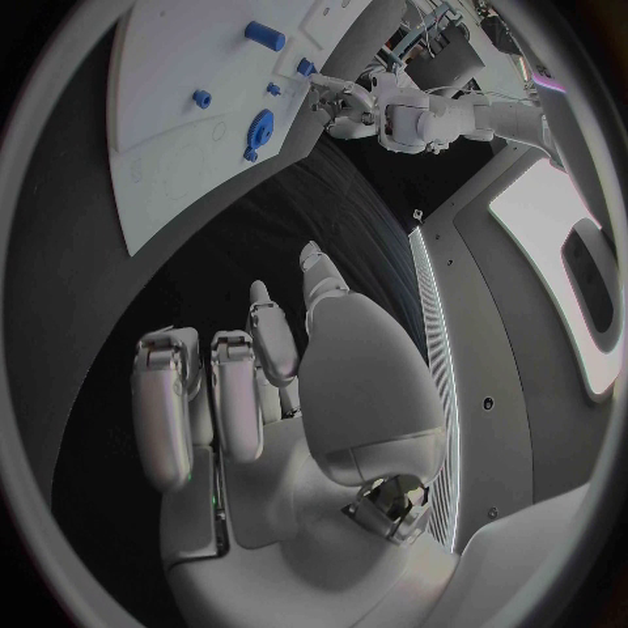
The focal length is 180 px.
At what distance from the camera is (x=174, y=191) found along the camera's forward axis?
0.154m

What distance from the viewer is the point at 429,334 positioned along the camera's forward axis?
5.237 ft

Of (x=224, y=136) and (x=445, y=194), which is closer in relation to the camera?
(x=224, y=136)

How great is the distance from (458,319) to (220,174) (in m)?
1.998

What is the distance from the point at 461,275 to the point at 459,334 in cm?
65.8

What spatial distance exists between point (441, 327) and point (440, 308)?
23.9 centimetres

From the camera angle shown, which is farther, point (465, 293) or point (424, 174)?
point (424, 174)

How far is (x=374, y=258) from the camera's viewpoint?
151.9 centimetres

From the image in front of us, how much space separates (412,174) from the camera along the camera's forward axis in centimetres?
241.4

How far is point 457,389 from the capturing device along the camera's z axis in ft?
3.590

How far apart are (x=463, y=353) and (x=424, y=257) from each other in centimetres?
155.4

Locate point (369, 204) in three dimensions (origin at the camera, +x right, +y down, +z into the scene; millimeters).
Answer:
(791, -1141, 2056)

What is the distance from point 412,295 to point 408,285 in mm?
100

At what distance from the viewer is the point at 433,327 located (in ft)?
5.238

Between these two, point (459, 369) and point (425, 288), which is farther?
point (425, 288)

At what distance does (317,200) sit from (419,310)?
5.056 ft

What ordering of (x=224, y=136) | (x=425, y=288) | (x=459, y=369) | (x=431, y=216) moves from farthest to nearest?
1. (x=431, y=216)
2. (x=425, y=288)
3. (x=459, y=369)
4. (x=224, y=136)

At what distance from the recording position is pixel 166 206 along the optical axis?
15.5 centimetres

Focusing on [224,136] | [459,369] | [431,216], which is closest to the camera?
[224,136]

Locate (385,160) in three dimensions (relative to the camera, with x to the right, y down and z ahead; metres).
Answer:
(1.306, -2.107, 2.418)

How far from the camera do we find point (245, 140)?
22.0cm

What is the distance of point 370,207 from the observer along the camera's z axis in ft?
6.704

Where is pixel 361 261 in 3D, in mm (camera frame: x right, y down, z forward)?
(421, -337, 1343)
